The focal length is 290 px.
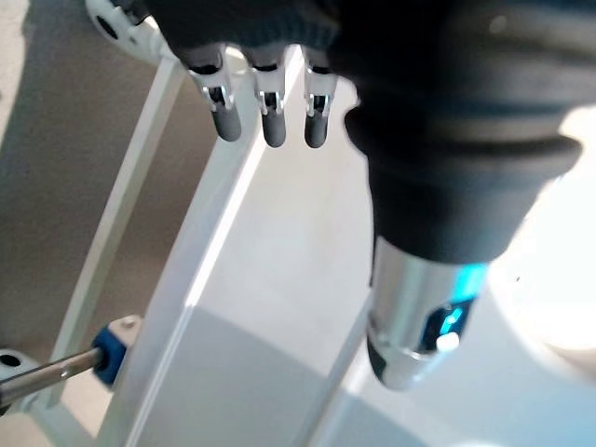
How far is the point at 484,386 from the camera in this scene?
0.148 metres

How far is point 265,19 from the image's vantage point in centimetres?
6.1

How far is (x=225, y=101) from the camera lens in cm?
14.9

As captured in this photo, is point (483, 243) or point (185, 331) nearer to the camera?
point (483, 243)

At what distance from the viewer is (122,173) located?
0.445 meters

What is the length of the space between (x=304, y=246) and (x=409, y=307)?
11.6 cm

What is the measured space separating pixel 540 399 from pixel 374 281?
0.431 feet

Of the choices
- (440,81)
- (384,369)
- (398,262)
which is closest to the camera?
(440,81)

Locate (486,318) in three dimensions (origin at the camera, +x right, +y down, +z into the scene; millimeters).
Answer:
(94, 41, 149)

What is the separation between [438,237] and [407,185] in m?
0.013

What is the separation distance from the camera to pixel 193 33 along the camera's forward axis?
0.241ft

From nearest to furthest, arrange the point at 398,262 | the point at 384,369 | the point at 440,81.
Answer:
the point at 440,81
the point at 398,262
the point at 384,369

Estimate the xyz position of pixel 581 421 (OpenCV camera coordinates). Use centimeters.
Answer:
(13.0, 8.6, 13.3)

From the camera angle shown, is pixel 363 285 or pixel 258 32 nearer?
pixel 258 32

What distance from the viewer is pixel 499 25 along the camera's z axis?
1.61 inches

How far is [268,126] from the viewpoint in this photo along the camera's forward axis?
0.173 metres

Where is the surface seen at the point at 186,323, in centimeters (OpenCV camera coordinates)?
(-8.8, 6.3, 21.6)

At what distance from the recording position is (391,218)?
0.064 meters

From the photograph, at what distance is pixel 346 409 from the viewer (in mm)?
168

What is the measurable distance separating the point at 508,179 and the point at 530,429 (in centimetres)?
15.5

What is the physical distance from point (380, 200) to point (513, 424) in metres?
0.153

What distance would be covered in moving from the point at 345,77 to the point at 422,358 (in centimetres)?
7.4
